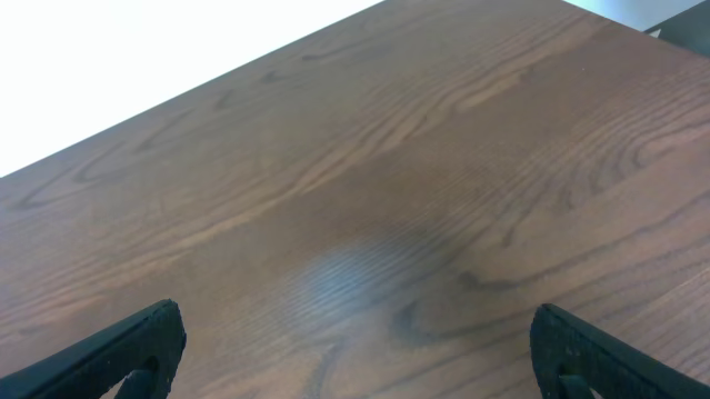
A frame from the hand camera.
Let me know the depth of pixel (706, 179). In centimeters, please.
33.7
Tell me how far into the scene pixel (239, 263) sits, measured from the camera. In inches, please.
15.5
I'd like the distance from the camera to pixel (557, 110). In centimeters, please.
42.8
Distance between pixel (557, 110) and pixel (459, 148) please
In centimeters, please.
12.7
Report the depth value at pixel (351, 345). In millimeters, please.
316
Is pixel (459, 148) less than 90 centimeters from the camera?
yes
